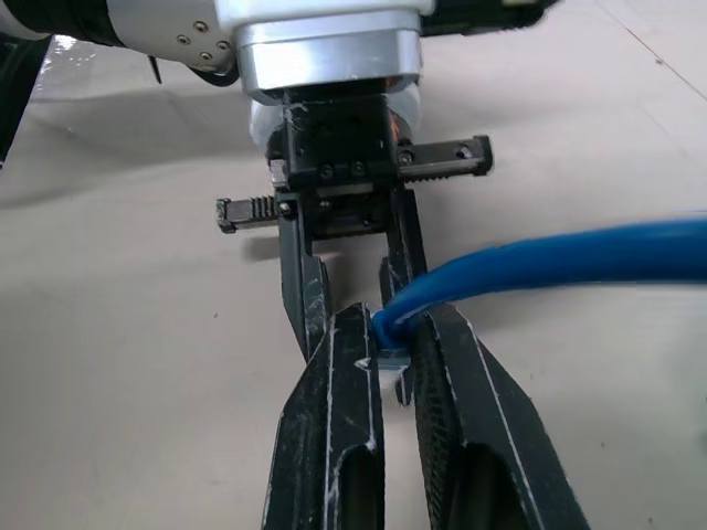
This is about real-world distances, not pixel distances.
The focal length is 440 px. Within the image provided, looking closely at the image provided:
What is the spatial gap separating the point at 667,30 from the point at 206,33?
0.967ft

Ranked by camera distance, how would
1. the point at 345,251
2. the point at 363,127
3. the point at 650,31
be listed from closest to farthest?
the point at 363,127, the point at 345,251, the point at 650,31

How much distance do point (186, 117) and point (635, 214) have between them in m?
0.228

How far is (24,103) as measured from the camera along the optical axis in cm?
25.2

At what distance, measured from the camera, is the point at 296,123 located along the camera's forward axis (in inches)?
5.23

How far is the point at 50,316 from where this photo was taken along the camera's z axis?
0.168 m

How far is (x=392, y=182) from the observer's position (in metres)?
0.147

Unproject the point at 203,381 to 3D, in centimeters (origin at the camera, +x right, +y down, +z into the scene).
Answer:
(-5.0, 4.1, 15.1)

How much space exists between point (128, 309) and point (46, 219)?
2.79 inches

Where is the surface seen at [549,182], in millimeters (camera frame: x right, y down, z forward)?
(94, -38, 201)

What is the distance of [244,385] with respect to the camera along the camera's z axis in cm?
15.0

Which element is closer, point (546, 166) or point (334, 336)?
point (334, 336)

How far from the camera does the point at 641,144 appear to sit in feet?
0.712

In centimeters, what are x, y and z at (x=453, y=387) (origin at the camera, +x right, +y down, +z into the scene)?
(1.6, 1.8, 6.5)

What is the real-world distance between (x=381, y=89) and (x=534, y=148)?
4.70 inches

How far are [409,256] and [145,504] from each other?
0.112m

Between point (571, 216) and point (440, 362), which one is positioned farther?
point (571, 216)

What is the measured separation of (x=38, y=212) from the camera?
20.0 centimetres

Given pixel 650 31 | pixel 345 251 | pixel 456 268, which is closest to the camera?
pixel 456 268

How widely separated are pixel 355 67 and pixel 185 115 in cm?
16.9

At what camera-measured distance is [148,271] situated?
0.586 ft

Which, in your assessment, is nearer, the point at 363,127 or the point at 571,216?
the point at 363,127

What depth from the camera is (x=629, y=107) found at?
235mm
